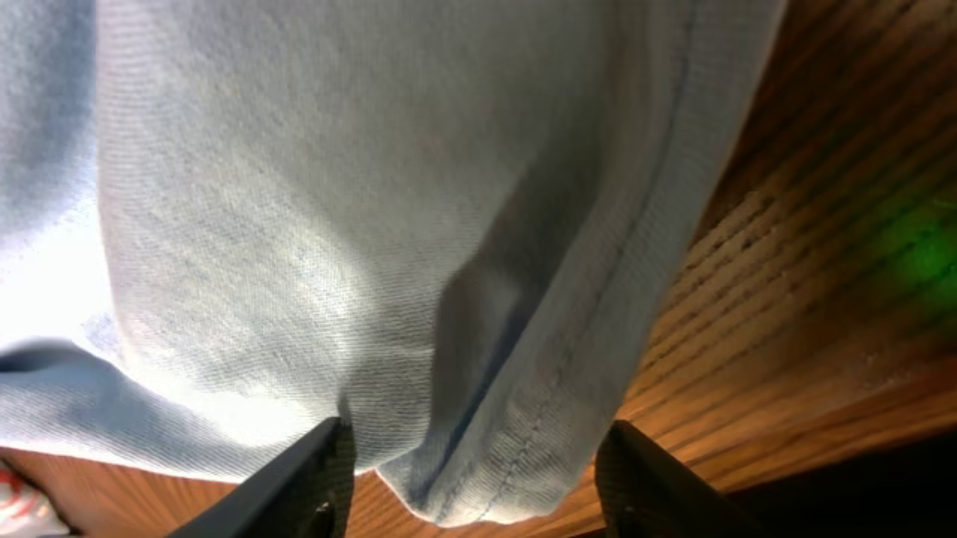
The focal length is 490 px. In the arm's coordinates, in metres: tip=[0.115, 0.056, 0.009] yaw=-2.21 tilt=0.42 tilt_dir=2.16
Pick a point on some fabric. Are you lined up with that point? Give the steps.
Fabric: pixel (353, 201)
Going straight down, the gripper lands at: (473, 445)
Error right in the picture: about -0.023 m
Error up in the picture: about 0.043 m
Picture right, in the arm's axes = (cos(yaw), sin(yaw)) = (cos(-2.21), sin(-2.21)) = (-0.597, -0.803)
Picture up, in the arm's axes = (-sin(yaw), cos(yaw)) = (0.803, -0.597)
Move = error right * picture right + error up * picture up = -0.023 * (-0.597, -0.803) + 0.043 * (0.803, -0.597) = (0.048, -0.007) m
Target = tip + move = (0.115, 0.056) + (0.048, -0.007) = (0.163, 0.049) m
Length of the move = sqrt(0.048^2 + (-0.007)^2) = 0.049 m
Lined up (within 0.02 m)? 0.049 >= 0.02, so no
